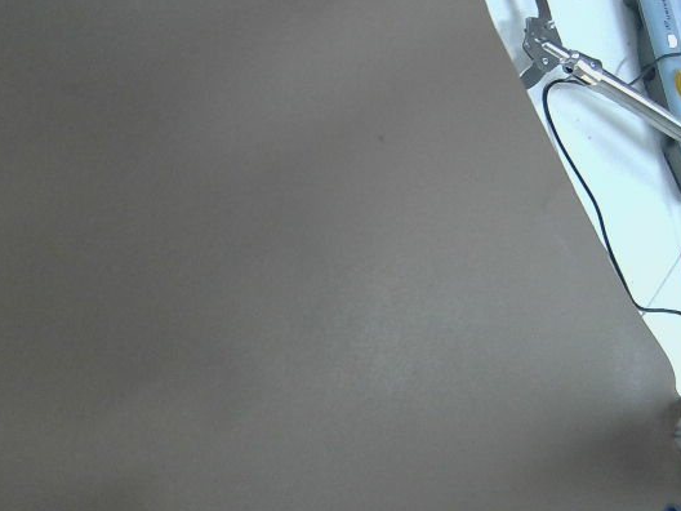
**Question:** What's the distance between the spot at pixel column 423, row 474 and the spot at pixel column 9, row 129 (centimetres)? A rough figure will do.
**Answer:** 20 cm.

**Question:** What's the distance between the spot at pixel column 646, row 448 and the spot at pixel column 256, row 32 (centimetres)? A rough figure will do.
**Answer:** 32 cm.

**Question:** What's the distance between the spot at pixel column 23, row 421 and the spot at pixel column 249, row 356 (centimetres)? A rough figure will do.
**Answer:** 8 cm.

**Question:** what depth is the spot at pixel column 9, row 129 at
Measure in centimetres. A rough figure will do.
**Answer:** 19 cm.

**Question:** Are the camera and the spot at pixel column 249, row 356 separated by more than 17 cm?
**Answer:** Yep.

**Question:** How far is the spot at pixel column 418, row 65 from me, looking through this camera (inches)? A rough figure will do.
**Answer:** 12 in.

